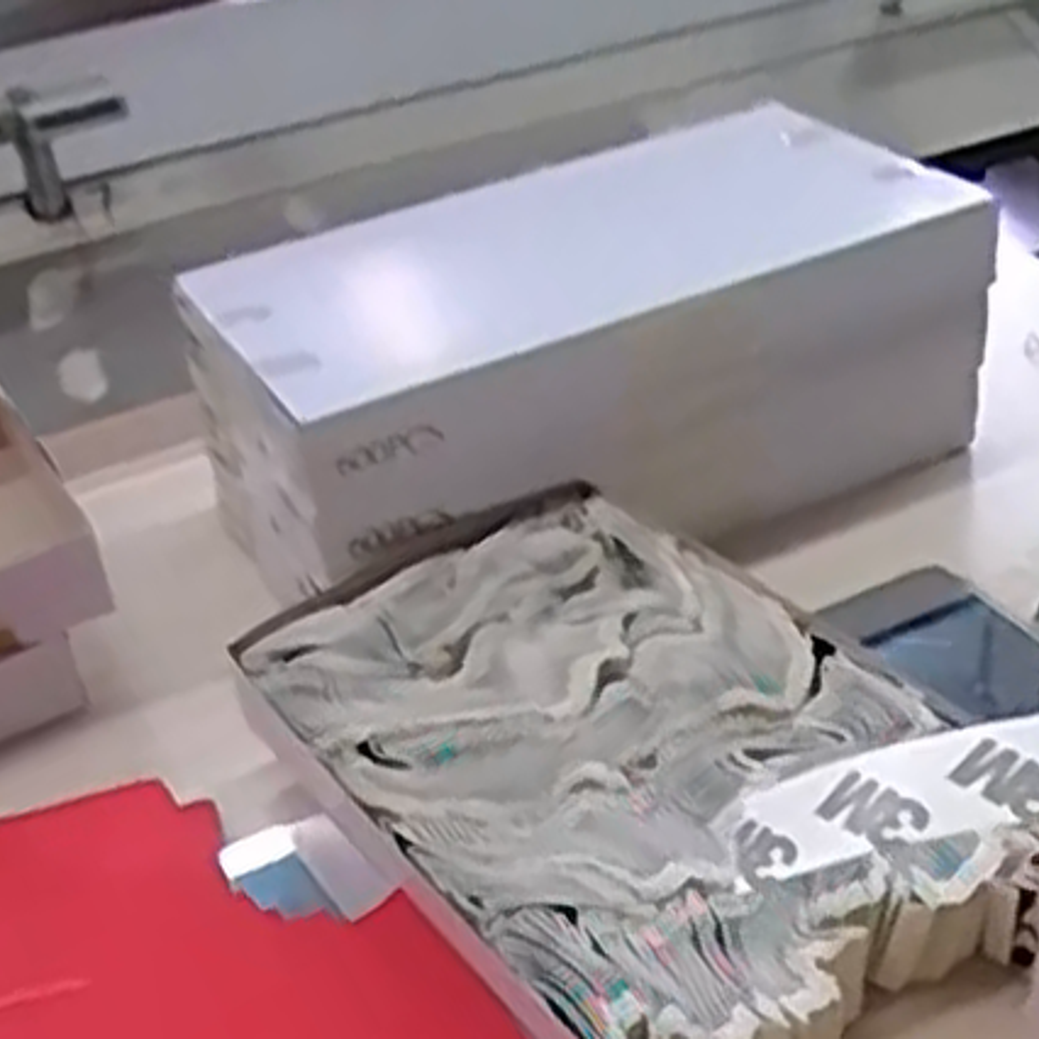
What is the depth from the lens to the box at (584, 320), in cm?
67.9
